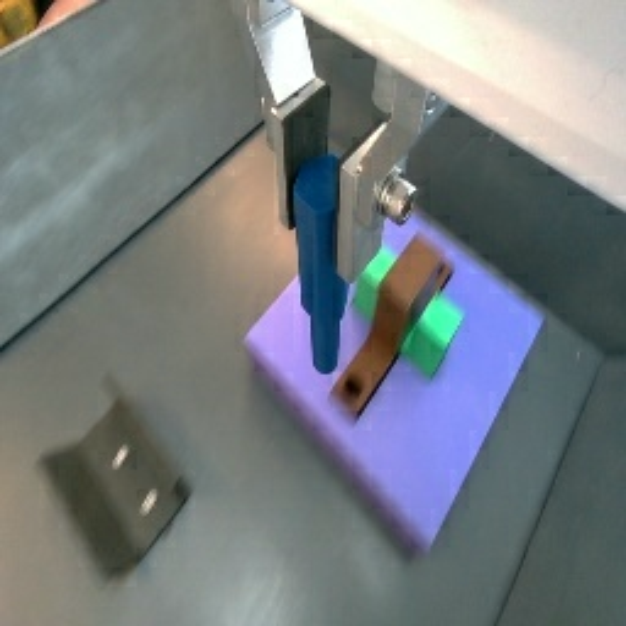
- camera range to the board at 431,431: 36.1 cm
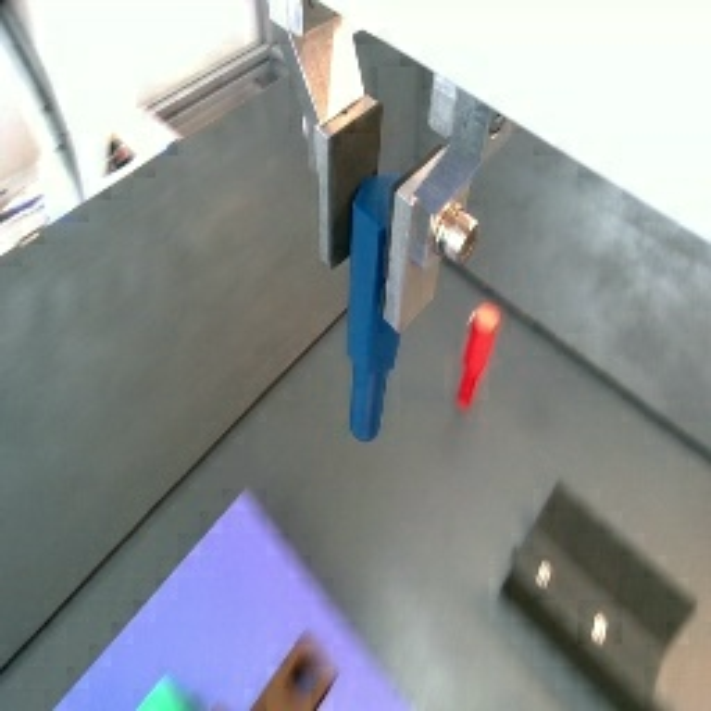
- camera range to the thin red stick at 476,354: 41.8 cm
